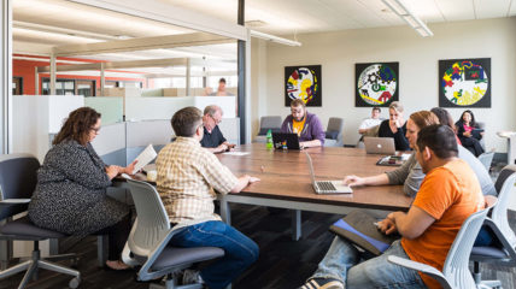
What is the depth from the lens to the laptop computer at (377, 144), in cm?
370.7
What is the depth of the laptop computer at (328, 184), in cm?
225.6
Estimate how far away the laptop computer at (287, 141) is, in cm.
399.6
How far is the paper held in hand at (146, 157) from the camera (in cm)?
281.2
